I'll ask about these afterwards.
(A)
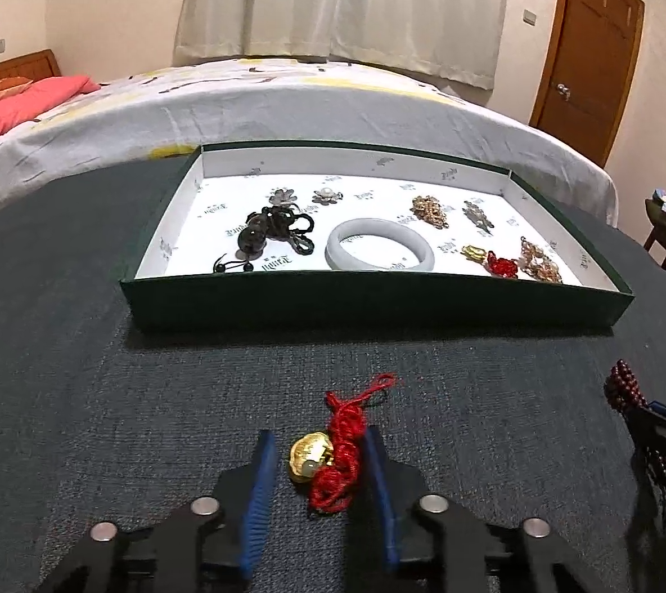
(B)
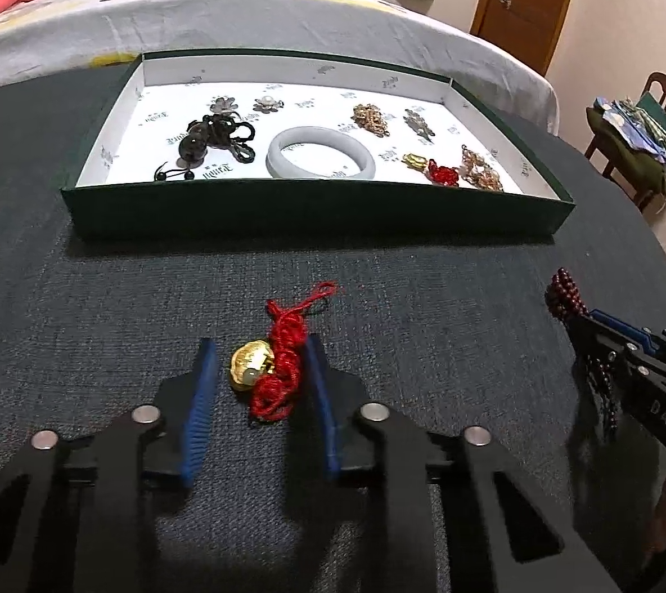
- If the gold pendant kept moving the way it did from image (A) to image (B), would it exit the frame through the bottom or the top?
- the top
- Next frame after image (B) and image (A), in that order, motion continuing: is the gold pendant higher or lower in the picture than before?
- lower
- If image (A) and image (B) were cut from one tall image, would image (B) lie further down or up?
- down
